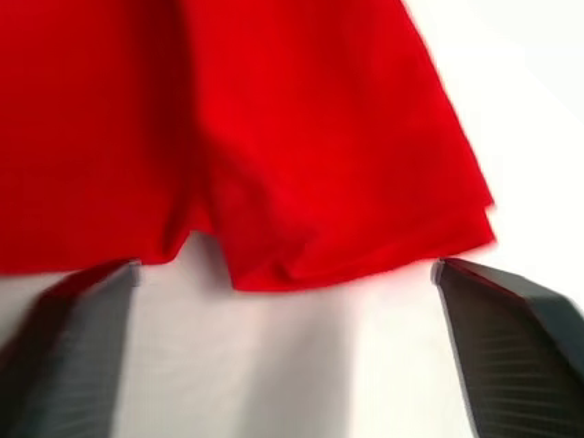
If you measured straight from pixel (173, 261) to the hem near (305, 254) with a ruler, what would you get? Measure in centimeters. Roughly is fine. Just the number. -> 3
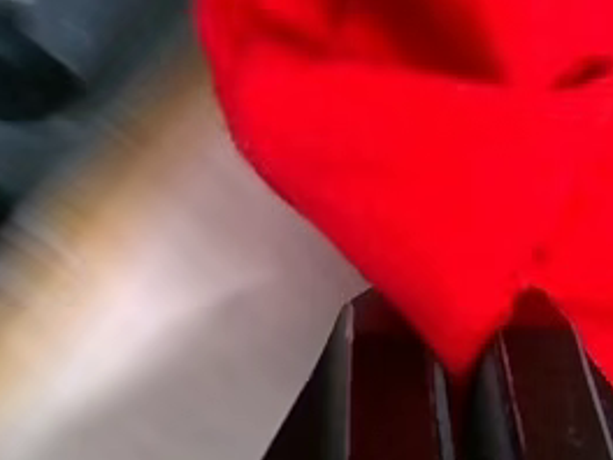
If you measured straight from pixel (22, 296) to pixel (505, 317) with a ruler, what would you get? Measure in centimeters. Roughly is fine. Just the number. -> 5
